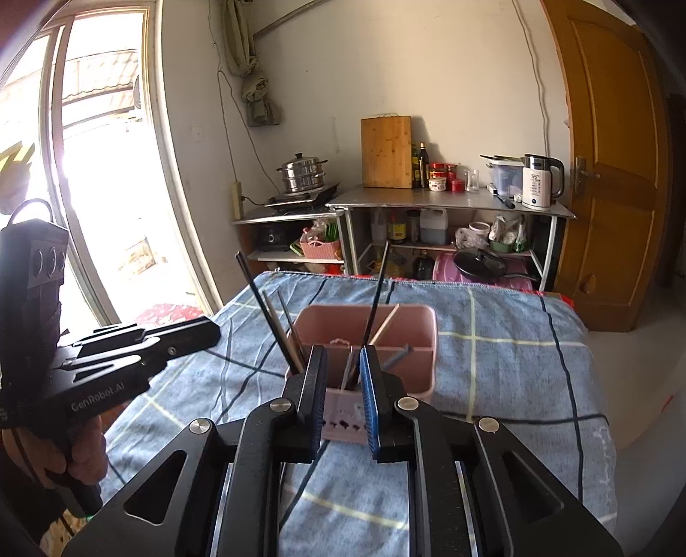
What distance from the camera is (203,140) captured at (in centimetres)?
118.1

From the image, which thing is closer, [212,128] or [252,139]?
[212,128]

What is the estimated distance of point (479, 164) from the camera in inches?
48.85

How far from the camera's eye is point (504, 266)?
1132mm

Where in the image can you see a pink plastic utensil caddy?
(412,339)

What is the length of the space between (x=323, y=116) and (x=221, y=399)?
1675mm

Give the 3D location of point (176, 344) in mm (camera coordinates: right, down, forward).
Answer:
(-102, 35, 138)

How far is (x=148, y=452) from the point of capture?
0.265 metres

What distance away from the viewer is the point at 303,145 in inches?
62.63

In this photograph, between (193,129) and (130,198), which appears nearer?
(193,129)

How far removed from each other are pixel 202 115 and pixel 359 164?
102.6 centimetres

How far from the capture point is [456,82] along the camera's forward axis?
3.411ft

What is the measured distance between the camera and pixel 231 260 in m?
1.553

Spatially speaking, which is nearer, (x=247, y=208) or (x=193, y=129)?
(x=193, y=129)

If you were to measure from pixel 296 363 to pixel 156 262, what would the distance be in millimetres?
4221

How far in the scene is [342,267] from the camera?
1.623m

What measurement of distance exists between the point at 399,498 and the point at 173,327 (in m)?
0.270

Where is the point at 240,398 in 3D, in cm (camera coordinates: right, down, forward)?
(-15.5, 17.1, 36.2)
